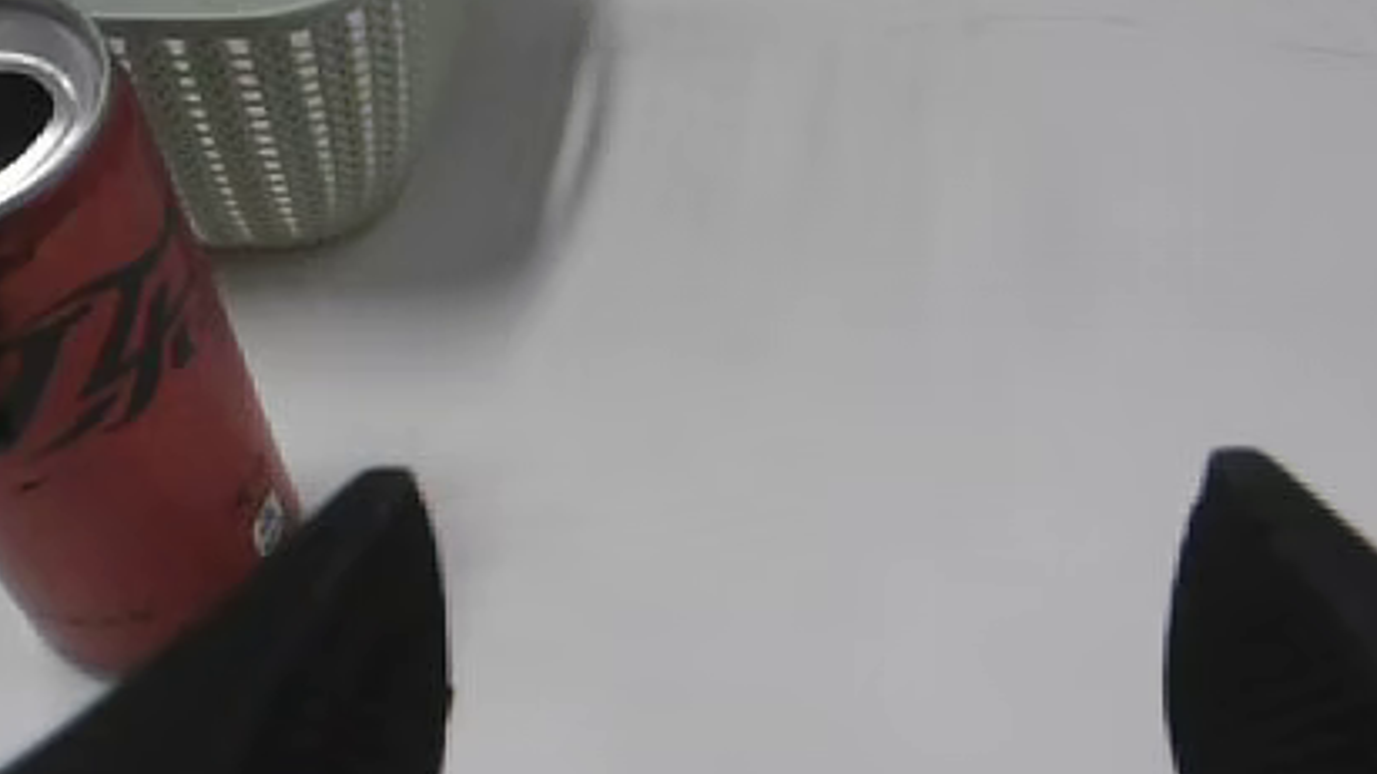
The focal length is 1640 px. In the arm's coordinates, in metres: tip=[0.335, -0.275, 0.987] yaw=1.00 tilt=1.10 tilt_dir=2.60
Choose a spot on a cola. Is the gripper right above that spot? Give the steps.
Cola: at (41, 353)
Going straight down, the gripper lands: below the picture
Error right in the picture: about -0.119 m
Error up in the picture: about 0.090 m
Picture right, in the arm's axes = (cos(yaw), sin(yaw)) = (cos(1.00), sin(1.00)) = (0.540, 0.841)
Picture up, in the arm's axes = (-sin(yaw), cos(yaw)) = (-0.841, 0.540)
Move = error right * picture right + error up * picture up = -0.119 * (0.540, 0.841) + 0.090 * (-0.841, 0.540) = (-0.140, -0.051) m
Target = tip + move = (0.335, -0.275) + (-0.140, -0.051) = (0.195, -0.326) m
Length of the move = sqrt((-0.140)^2 + (-0.051)^2) = 0.149 m
Lined up (within 0.02 m)? 0.149 >= 0.02, so no
